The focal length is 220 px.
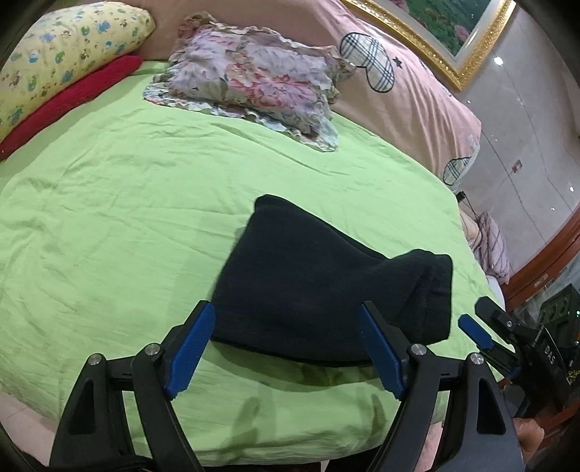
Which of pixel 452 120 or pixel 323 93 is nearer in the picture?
pixel 323 93

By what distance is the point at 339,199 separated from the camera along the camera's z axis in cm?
38.6

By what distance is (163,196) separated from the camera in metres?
0.24

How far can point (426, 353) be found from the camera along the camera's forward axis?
6.5 centimetres

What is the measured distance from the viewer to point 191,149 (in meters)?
0.30

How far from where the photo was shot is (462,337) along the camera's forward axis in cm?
28.8

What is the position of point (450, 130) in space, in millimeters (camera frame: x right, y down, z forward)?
(608, -415, 572)

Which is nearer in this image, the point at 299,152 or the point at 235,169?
the point at 235,169

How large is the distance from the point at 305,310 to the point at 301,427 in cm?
11.9

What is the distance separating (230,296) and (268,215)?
0.286ft

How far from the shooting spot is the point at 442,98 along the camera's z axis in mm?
515

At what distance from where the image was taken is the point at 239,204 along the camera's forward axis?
0.936 feet

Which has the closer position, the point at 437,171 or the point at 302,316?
the point at 302,316

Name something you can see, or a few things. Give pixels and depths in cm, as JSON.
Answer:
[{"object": "black pants", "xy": [326, 287], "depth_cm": 18.3}, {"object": "green sheet", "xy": [127, 218], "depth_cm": 20.0}]

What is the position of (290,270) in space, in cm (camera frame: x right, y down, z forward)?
(0.5, 2.3, 18.9)

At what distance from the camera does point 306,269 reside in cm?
19.1

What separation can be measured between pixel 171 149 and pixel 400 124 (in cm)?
64.0

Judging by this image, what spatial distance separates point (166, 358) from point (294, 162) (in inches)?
15.52
